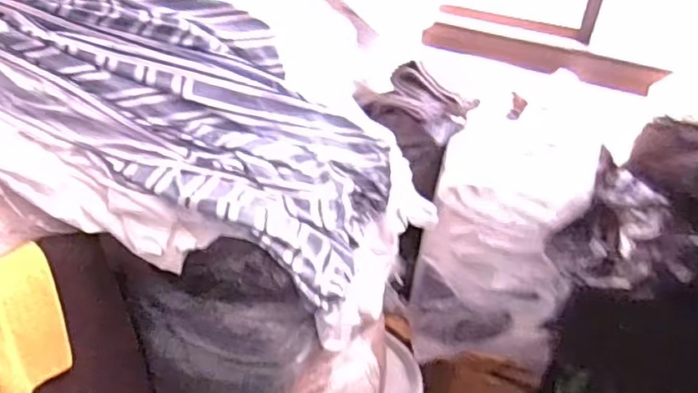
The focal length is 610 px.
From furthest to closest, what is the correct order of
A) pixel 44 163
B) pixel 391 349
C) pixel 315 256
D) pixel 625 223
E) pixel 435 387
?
1. pixel 435 387
2. pixel 391 349
3. pixel 625 223
4. pixel 315 256
5. pixel 44 163

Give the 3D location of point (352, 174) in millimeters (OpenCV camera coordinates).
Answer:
(3, -36, 984)

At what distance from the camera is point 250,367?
876mm

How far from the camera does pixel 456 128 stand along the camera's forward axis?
1.371 metres

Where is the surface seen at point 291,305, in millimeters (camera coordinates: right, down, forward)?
(-83, 152, 865)

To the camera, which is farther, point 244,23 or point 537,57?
point 537,57

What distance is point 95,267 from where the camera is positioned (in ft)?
2.694

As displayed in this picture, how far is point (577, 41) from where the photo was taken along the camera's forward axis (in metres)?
1.468

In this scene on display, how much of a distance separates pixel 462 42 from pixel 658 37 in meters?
0.390

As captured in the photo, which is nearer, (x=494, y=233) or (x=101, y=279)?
(x=101, y=279)

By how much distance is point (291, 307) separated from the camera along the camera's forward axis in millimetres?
866

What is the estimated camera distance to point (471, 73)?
149.0 cm

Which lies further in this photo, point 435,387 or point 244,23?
point 435,387

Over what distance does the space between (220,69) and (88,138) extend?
0.217 meters

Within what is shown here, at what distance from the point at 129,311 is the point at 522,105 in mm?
913

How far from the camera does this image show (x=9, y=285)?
710 millimetres

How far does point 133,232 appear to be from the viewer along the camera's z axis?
0.811 m

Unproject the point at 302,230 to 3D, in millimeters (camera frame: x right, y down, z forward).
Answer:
(-69, 48, 876)

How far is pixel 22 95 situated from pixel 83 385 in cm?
41.3

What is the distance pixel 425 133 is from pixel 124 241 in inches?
29.95

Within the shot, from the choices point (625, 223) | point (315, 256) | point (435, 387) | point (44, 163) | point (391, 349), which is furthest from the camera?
point (435, 387)

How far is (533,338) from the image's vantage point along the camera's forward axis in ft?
4.160

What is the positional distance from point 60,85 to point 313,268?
43.3 centimetres
